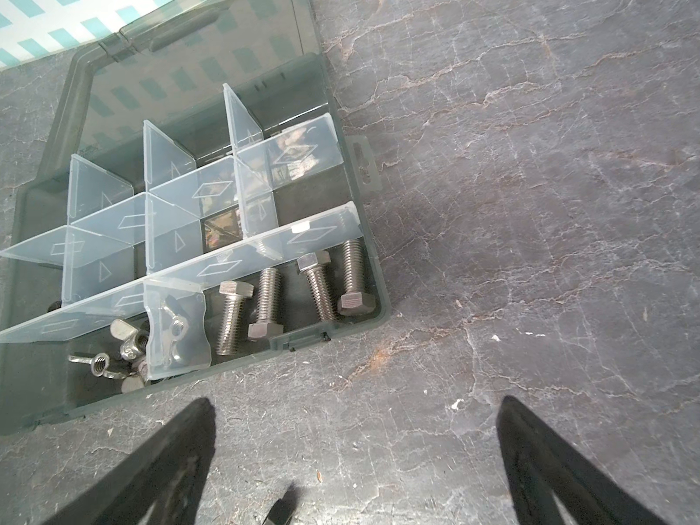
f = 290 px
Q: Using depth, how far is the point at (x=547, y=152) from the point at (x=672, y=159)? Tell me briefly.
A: 7.4 centimeters
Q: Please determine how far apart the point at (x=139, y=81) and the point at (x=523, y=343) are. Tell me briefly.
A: About 46.0 centimeters.
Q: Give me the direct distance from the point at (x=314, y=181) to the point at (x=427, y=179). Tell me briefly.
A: Close to 9.3 centimeters.
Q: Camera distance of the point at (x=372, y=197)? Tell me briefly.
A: 23.5 centimeters from the camera.
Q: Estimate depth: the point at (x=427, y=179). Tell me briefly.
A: It's roughly 22.7 centimeters from the lens.
